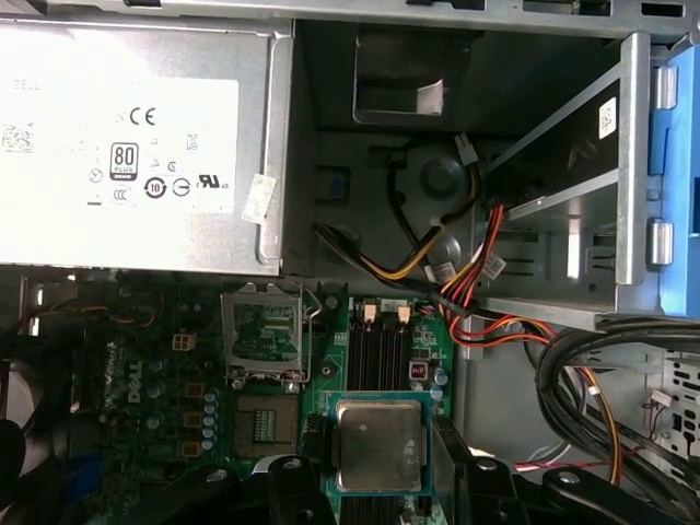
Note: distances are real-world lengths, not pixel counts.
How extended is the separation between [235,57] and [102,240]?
0.072 m

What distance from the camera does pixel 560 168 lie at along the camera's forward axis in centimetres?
18.4

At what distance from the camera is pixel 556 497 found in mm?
100

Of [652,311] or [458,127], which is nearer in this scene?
[652,311]

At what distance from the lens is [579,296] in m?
0.283

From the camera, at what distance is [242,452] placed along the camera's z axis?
0.890ft

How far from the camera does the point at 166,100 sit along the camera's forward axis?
13.6 cm

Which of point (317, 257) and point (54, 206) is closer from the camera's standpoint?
point (54, 206)

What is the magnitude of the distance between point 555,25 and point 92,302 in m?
0.272

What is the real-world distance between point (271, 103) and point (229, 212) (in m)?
0.037

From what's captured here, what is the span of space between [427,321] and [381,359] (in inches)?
1.51

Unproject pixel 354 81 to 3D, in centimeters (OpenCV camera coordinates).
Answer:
(0.1, -6.0, 13.9)

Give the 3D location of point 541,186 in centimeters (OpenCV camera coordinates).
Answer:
(9.0, -3.8, 20.1)

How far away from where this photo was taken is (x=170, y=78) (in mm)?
136

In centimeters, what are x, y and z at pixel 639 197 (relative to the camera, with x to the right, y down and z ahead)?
(8.7, -2.1, 12.9)

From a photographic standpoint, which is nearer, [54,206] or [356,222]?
[54,206]

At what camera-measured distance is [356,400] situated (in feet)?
0.509

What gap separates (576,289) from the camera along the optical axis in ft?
0.932

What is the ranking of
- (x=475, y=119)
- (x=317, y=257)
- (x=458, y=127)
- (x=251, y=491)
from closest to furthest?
1. (x=251, y=491)
2. (x=475, y=119)
3. (x=458, y=127)
4. (x=317, y=257)

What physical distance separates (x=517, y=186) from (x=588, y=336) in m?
0.084

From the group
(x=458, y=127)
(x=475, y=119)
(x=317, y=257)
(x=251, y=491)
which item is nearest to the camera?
(x=251, y=491)

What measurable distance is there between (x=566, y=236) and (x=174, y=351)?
26.5 cm

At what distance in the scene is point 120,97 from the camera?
5.35 inches
